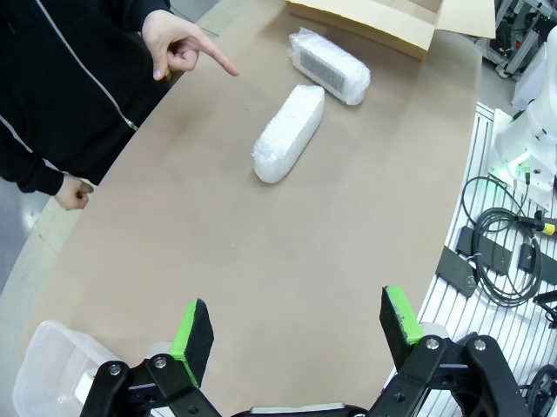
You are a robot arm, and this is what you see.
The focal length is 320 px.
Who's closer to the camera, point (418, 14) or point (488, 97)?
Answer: Point (418, 14) is in front.
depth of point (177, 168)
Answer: The camera is 53.3 centimetres from point (177, 168).
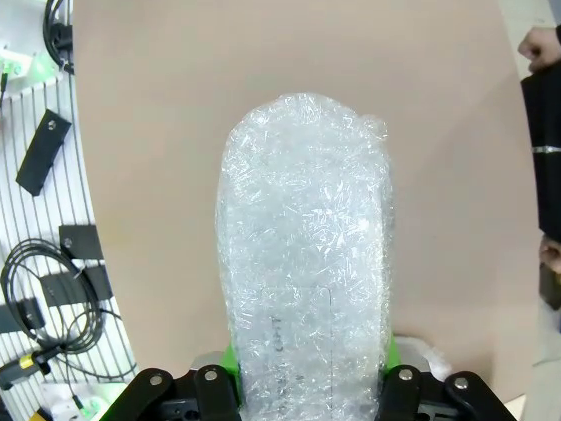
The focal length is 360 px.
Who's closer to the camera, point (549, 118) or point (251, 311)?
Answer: Point (251, 311) is in front.
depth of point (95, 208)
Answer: The camera is 42.7 centimetres from point (95, 208).
